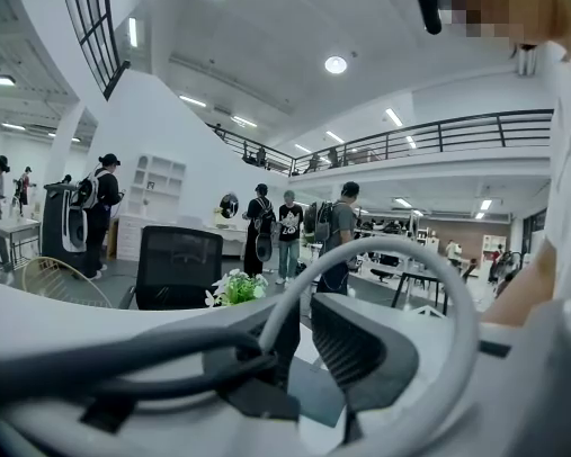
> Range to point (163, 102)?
Approx. 2.57 metres.
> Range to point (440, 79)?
Approx. 2.17 metres.
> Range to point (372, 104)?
Approx. 4.04 metres.
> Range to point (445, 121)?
Approx. 2.29 metres.
